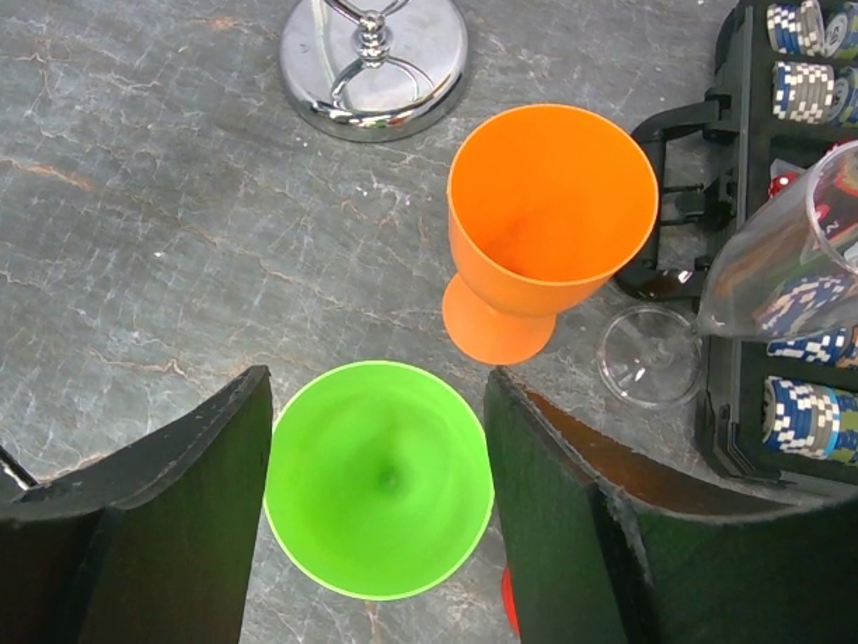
Would the gripper have to move left or right to meet the orange cup at pixel x=554, y=191? Reply in plain English.
It's right for the orange cup at pixel x=554, y=191.

In 3D, how far are the fingertips from the green cup at pixel x=380, y=486? (in cm) Reply in plain English.
The green cup at pixel x=380, y=486 is 17.8 cm away.

How far in the gripper's pointing direction does the orange cup at pixel x=554, y=191 lie beyond the fingertips? (in cm) Reply in plain English.
Approx. 15.8 cm.

